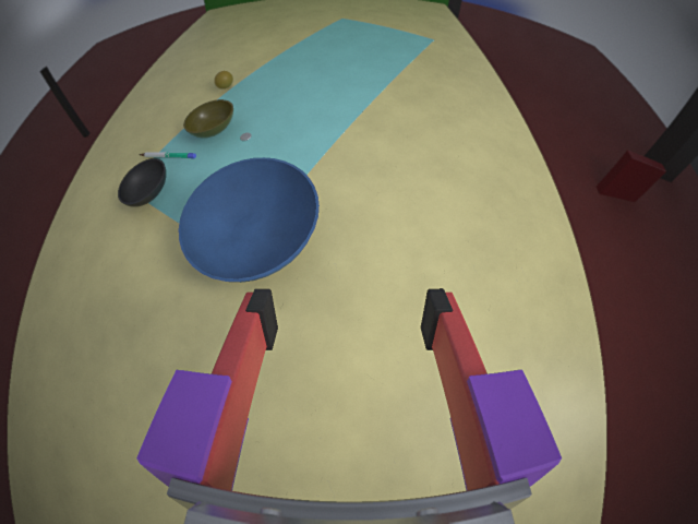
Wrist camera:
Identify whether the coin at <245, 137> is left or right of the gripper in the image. Left.
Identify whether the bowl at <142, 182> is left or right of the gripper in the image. Left.
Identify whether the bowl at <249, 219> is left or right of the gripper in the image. Left.
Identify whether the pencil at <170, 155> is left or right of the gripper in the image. Left.
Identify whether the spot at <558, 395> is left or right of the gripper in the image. Right.
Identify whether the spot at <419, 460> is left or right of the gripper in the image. Right.
